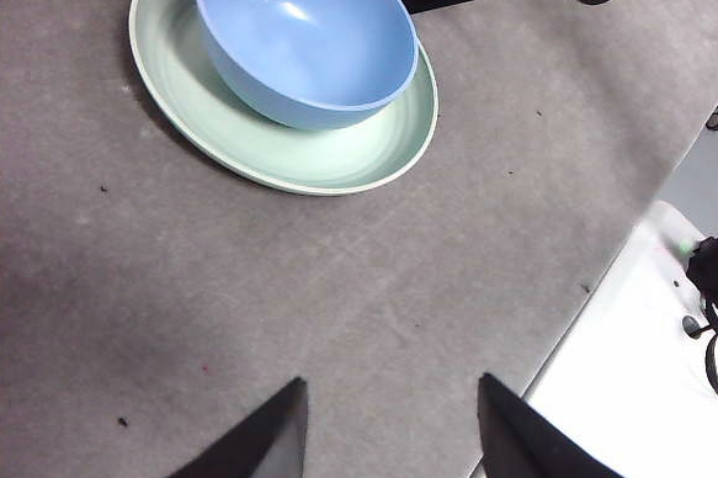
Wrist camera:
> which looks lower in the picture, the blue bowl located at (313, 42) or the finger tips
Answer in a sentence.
The finger tips are lower in the picture.
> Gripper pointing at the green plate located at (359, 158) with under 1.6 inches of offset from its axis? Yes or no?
yes
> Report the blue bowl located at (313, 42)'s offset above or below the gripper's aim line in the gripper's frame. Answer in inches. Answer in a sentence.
In the gripper's frame, the vertical correction needed to align with the blue bowl located at (313, 42) is 3.0 inches up.
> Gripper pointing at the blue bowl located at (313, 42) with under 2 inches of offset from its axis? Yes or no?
no
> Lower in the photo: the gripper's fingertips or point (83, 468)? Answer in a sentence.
In the photo, point (83, 468) appears lower than the gripper's fingertips.
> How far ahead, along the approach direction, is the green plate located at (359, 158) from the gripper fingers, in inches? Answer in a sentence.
The approach-axis offset between the TCP and the green plate located at (359, 158) is 10.6 inches.
